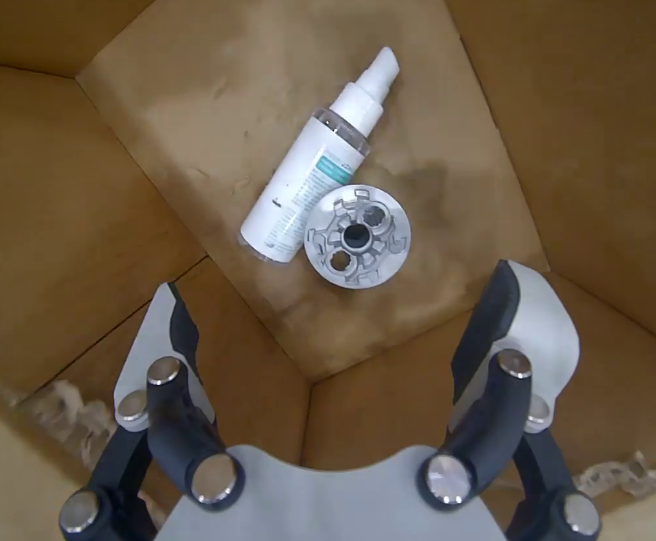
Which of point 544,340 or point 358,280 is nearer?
point 544,340

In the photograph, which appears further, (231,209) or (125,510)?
(231,209)

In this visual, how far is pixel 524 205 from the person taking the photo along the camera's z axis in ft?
0.679

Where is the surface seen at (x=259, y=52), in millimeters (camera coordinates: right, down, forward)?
(-43, -131, 180)

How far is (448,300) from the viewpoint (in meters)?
0.245

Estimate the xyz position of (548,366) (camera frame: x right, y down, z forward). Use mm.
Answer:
(54, 24, 76)

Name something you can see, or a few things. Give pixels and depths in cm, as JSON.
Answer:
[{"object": "spray bottle", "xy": [316, 167], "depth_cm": 17.4}, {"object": "metal disc", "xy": [356, 236], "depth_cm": 17.4}]

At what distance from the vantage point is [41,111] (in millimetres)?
160

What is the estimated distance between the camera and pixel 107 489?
0.230ft

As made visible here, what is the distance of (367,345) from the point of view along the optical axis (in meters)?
0.266

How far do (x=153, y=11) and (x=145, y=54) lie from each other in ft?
0.082

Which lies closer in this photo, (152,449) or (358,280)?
(152,449)

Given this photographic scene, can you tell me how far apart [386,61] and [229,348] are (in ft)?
0.652

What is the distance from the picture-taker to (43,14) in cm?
13.1

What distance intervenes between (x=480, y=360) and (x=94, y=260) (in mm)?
171

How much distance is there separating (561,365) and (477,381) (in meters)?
0.021

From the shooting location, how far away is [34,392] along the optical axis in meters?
0.111

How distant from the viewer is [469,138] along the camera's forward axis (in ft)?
0.633
